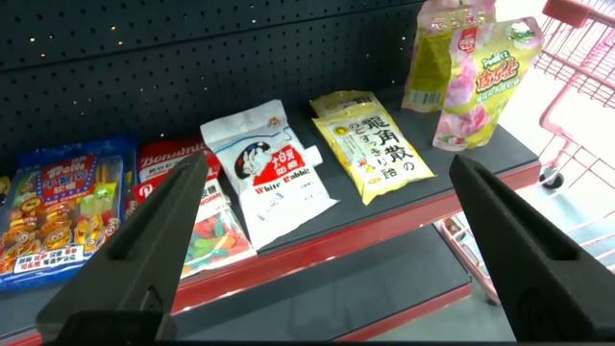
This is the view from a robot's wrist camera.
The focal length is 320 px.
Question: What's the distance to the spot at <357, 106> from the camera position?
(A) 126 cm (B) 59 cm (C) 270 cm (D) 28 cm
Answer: (B) 59 cm

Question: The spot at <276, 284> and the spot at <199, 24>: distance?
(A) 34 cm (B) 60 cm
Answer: (B) 60 cm

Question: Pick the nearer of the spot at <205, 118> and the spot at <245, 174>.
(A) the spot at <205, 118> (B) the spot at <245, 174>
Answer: (B) the spot at <245, 174>

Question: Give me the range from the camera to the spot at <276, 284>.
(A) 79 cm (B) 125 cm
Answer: (A) 79 cm

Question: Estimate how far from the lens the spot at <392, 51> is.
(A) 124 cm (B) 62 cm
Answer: (B) 62 cm

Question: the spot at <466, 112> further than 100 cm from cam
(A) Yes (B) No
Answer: (B) No

